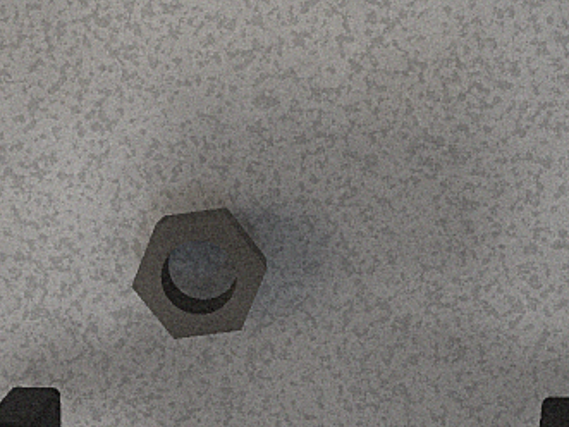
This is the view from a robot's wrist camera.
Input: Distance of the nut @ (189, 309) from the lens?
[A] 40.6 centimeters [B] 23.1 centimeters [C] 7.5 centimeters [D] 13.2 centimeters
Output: B
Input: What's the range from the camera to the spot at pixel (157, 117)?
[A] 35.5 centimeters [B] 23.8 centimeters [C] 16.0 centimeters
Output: B
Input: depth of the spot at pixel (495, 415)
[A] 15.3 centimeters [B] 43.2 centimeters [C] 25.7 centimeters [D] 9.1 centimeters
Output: C
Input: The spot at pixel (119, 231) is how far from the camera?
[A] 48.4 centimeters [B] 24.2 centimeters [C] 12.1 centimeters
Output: B
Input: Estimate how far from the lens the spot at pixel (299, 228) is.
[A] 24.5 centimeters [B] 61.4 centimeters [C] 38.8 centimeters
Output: A
